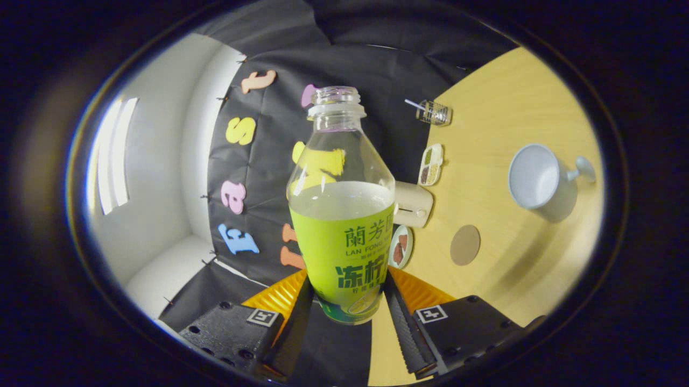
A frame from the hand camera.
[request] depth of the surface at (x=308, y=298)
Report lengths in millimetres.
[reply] Its depth is about 103 millimeters.
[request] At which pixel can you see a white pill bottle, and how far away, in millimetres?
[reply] I can't answer that: there isn't a white pill bottle in the photo.
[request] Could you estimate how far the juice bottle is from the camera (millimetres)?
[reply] The juice bottle sits about 77 millimeters away.
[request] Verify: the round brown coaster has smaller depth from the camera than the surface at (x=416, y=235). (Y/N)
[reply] Y.
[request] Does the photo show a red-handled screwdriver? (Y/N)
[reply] N.
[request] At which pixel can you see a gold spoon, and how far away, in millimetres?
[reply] This image doesn't seem to have a gold spoon in it.
